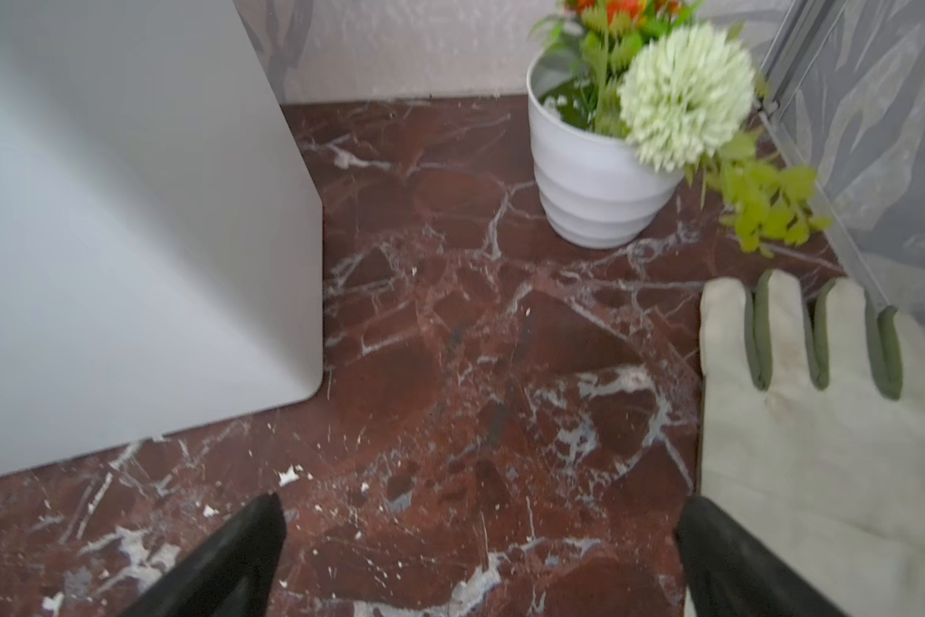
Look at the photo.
To reach the white glove, the hand has to go right.
